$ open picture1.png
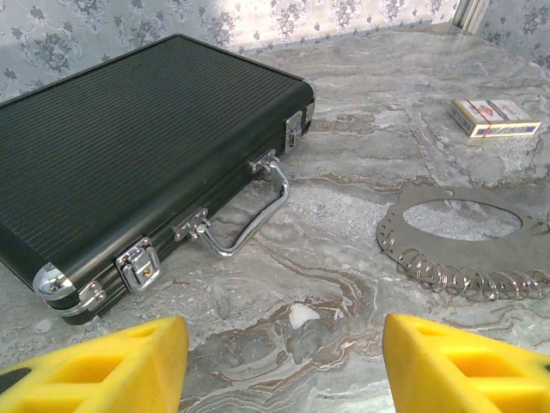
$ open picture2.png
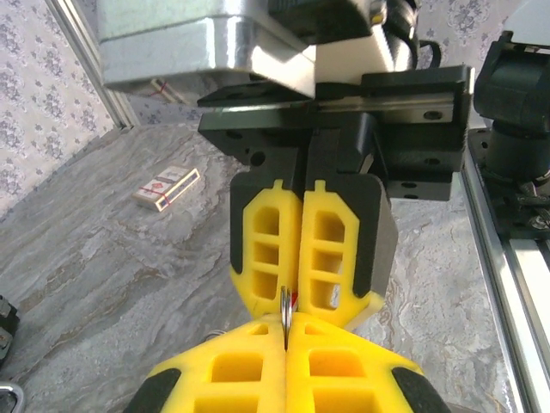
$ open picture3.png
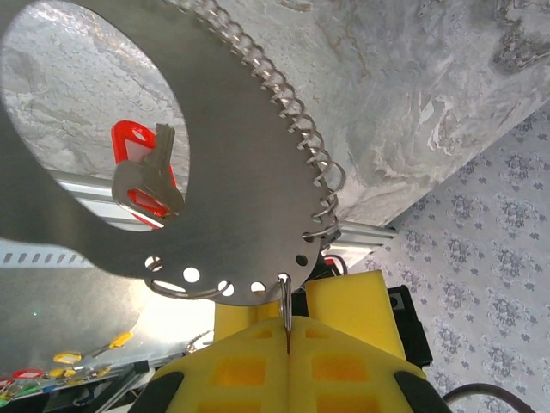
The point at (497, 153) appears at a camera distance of 61 centimeters.
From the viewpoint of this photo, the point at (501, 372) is 57 centimeters away.
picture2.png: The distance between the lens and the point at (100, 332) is 34 centimeters.
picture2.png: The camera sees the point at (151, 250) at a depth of 42 centimeters.
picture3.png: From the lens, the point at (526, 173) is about 57 centimeters away.
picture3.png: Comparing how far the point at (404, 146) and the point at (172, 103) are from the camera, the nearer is the point at (172, 103).
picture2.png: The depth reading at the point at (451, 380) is 24 centimeters.
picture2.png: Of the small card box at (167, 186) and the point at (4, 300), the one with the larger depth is the small card box at (167, 186).
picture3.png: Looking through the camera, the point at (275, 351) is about 7 centimeters away.
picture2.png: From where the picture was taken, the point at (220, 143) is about 14 centimeters away.
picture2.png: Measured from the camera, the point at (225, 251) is 40 centimeters away.
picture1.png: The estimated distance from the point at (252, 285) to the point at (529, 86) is 53 centimeters.
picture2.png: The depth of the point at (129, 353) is 32 centimeters.
